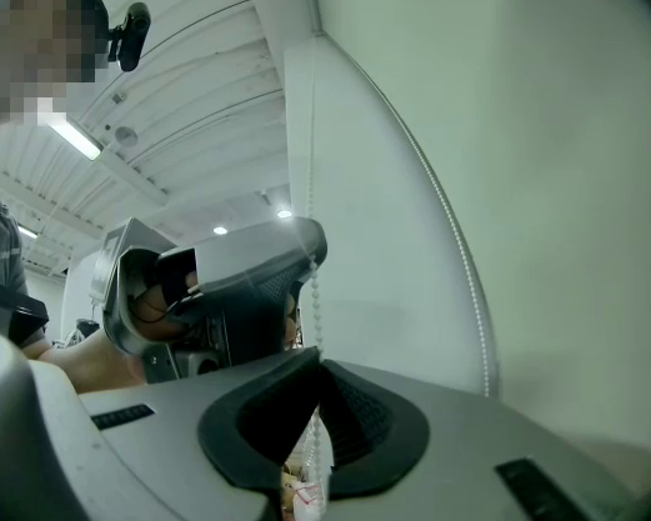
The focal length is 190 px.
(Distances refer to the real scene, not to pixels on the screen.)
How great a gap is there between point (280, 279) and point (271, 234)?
2.8 centimetres

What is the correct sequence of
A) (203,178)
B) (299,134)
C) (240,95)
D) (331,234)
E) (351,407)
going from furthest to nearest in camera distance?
(203,178)
(240,95)
(299,134)
(331,234)
(351,407)

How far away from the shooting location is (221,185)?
1782 mm

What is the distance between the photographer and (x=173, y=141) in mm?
1249

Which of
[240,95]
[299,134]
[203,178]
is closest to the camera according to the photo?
[299,134]

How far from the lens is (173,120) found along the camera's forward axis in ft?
3.510

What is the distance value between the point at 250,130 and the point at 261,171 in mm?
441

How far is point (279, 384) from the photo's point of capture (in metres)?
0.074

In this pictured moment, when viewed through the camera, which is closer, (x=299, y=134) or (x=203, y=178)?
(x=299, y=134)

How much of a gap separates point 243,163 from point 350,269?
2.017 m

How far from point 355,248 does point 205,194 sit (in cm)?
215.6

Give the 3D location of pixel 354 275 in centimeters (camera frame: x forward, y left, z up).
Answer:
(23.4, -3.6, -1.9)

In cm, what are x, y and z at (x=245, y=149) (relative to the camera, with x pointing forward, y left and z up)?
(158.1, 76.8, 108.2)

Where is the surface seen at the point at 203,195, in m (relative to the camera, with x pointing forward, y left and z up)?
(1.769, 1.331, 0.713)

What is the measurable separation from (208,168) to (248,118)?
28.73 inches

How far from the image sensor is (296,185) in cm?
29.3

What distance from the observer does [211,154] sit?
1525 millimetres

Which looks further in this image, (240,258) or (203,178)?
(203,178)

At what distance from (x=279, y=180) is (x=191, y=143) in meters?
0.922

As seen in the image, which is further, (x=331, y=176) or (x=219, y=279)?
(x=331, y=176)

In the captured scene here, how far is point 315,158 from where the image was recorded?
305 mm

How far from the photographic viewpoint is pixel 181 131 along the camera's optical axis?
1198mm

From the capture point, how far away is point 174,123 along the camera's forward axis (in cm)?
109.4
